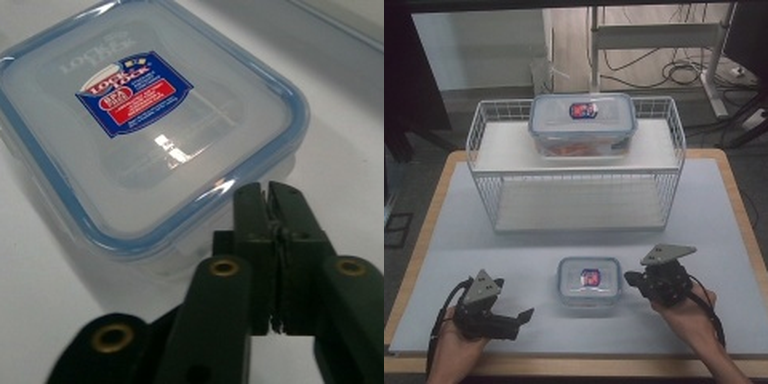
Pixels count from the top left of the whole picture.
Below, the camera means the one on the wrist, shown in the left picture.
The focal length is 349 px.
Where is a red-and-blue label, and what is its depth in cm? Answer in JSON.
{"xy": [143, 120], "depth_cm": 12.6}
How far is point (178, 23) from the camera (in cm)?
15.2
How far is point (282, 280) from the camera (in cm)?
7.9
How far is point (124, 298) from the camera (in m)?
0.15
